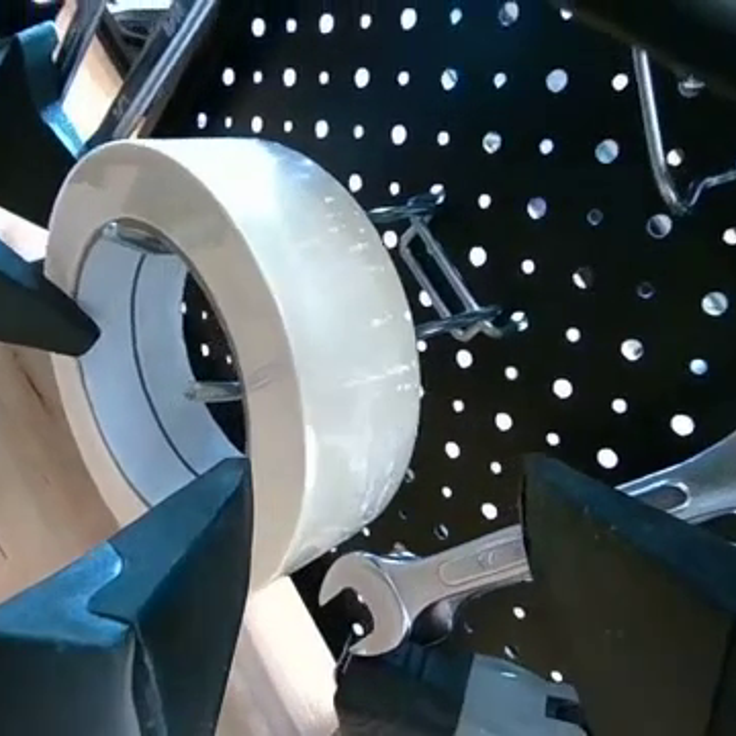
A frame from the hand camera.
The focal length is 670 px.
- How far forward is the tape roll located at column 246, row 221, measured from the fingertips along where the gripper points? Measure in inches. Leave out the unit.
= 1.2
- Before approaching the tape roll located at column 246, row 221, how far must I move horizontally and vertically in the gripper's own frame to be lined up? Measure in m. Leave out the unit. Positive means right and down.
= [-0.026, -0.038]
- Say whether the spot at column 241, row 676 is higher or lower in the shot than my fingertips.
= lower
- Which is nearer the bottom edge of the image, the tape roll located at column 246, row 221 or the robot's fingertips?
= the robot's fingertips
